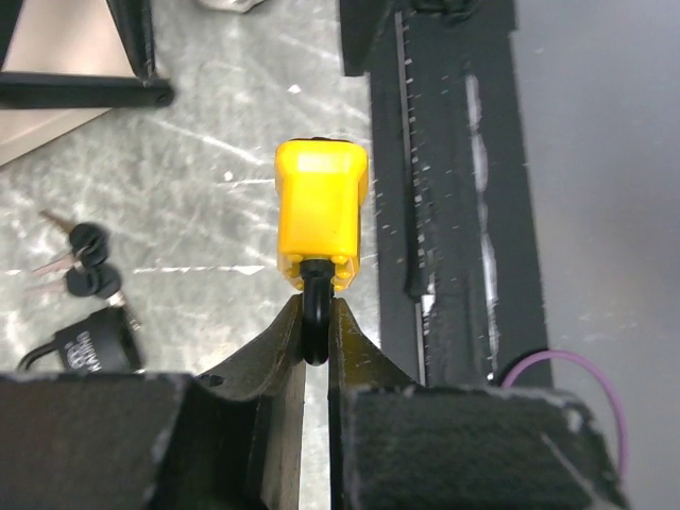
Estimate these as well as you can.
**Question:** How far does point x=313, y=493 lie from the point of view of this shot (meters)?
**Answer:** Roughly 0.105 m.

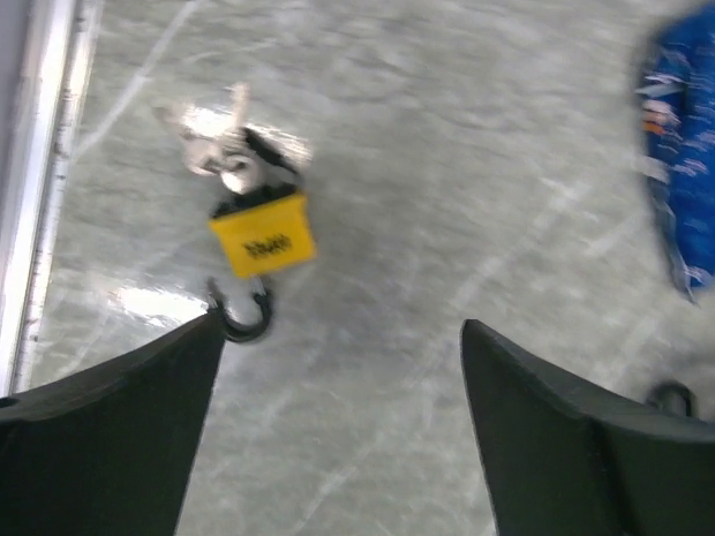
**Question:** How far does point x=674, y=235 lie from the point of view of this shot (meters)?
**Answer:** Roughly 0.292 m.

